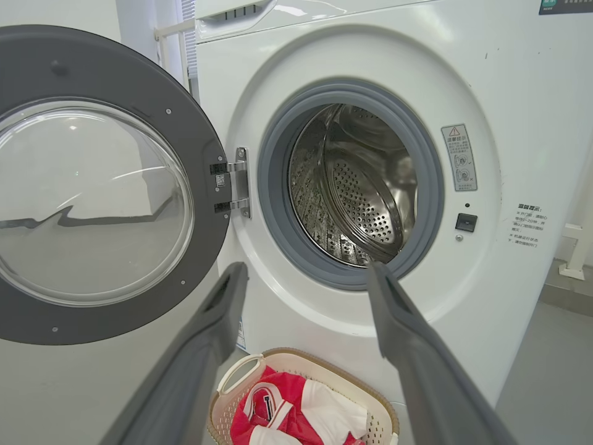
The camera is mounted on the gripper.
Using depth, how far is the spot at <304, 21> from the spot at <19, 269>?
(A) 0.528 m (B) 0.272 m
A
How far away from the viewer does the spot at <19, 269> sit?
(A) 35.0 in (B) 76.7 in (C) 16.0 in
C
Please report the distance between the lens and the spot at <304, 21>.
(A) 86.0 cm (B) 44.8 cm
B
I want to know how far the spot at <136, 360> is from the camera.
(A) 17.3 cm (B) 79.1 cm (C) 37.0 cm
B
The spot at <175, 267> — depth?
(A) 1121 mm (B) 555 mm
B
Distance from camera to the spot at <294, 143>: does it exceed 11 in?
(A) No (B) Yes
B
